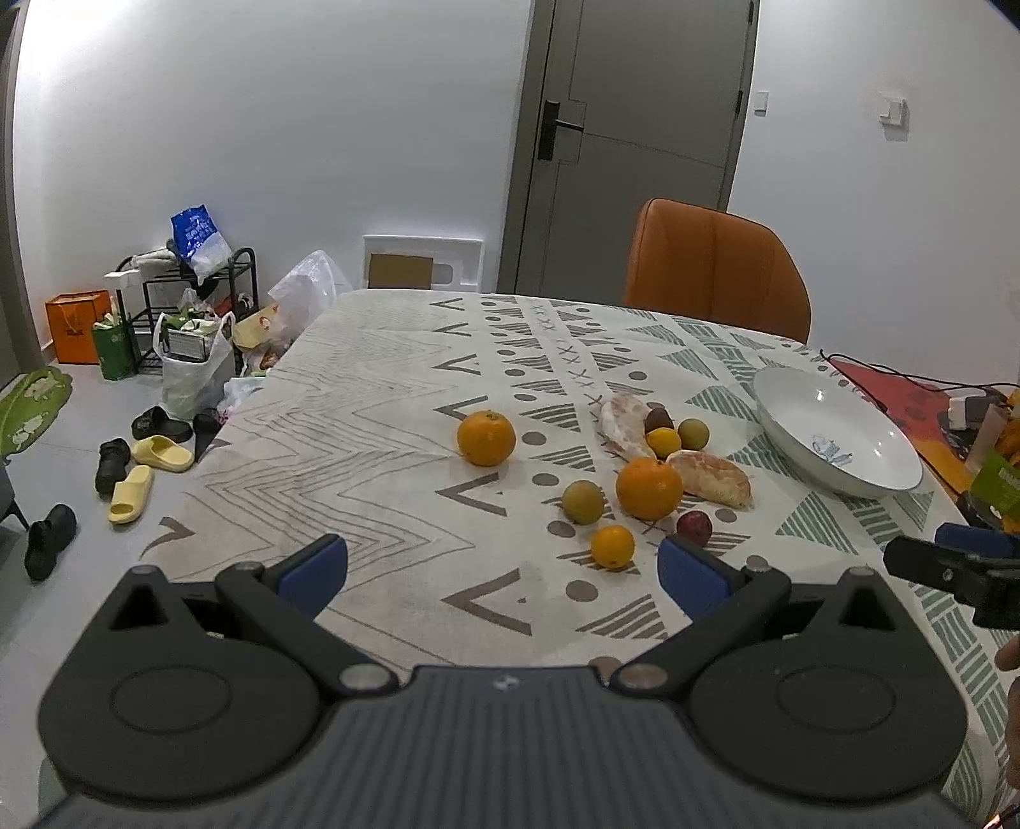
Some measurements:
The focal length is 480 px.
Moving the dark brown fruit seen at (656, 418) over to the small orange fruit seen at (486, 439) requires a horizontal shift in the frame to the left.
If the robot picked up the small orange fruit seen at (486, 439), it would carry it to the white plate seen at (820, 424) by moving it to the right in the frame.
